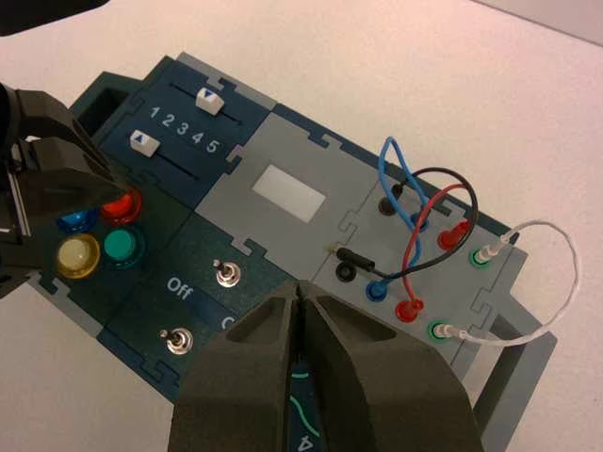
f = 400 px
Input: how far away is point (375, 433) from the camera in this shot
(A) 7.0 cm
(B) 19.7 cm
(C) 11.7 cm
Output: A
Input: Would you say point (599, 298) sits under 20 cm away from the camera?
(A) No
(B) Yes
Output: A
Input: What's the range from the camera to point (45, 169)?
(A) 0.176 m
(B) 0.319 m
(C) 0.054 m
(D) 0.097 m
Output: A
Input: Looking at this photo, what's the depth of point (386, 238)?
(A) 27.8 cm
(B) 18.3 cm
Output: A
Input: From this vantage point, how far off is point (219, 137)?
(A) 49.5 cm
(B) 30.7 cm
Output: B
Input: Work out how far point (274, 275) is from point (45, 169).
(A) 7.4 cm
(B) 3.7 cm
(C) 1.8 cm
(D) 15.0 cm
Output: D
